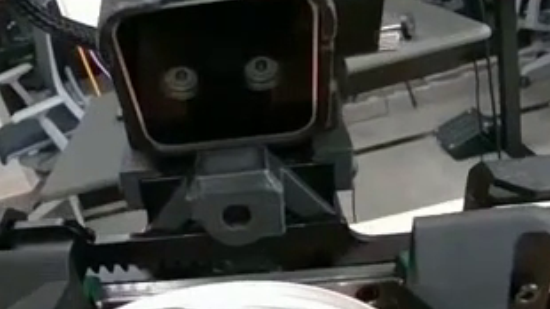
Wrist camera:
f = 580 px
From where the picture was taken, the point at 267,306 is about 8.9 cm away.
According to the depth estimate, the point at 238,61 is 12.7 cm from the camera.
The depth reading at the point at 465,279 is 11.7 cm.
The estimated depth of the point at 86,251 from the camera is 12.6 cm.
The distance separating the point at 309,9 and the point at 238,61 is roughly 1.8 cm.
